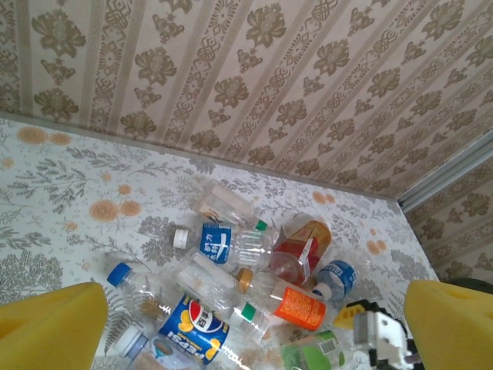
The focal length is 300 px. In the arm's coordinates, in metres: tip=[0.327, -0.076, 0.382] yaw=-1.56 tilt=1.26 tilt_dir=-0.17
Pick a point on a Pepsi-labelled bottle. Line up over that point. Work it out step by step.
Pepsi-labelled bottle: at (189, 331)
Spot straight below the gripper: below the image
Error right in the image ≈ 0.070 m
Error up in the image ≈ 0.087 m
Image right, in the arm's axes = (cos(yaw), sin(yaw)) = (cos(-1.56), sin(-1.56)) = (0.011, -1.000)
Image up, in the arm's axes = (-sin(yaw), cos(yaw)) = (1.000, 0.011)
Move = error right × image right + error up × image up = 0.070 × (0.011, -1.000) + 0.087 × (1.000, 0.011) = (0.088, -0.069) m
New position = tip + move = (0.327, -0.076) + (0.088, -0.069) = (0.415, -0.145) m
Distance to move = √(0.088² + (-0.069)²) = 0.112 m
Already lined up (within 0.02 m)? 0.112 ≥ 0.02, so no
